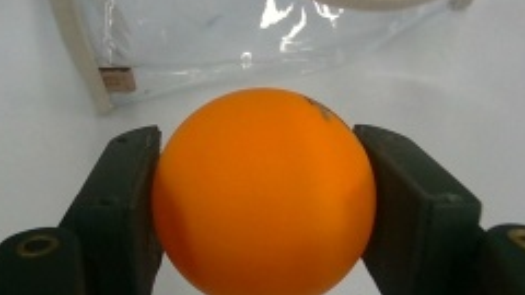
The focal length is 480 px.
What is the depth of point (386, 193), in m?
0.090
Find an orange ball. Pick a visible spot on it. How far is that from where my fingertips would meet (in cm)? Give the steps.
Where the fingertips would meet: at (259, 202), depth ≈ 11.2 cm
Orange ball: at (263, 186), depth ≈ 8.4 cm
Forward = object depth - fingertip depth = 8.4 - 11.2 = -2.8 cm
Right of the fingertips ≈ -0.2 cm
Down from the fingertips ≈ -0.4 cm
Total distance = sqrt(forward^2 + right^2 + down^2) = sqrt((-2.8)^2 + (-0.2)^2 + (-0.4)^2) = 2.8 cm
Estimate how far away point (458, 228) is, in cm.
7.5
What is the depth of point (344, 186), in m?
0.086
